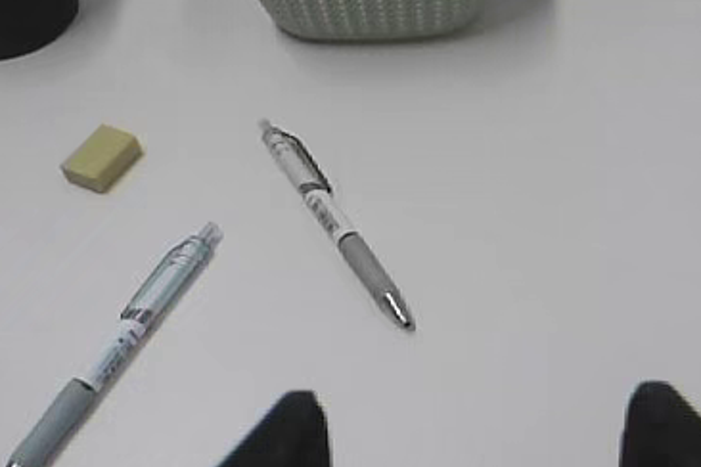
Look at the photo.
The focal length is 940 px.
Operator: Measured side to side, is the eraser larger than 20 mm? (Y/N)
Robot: Y
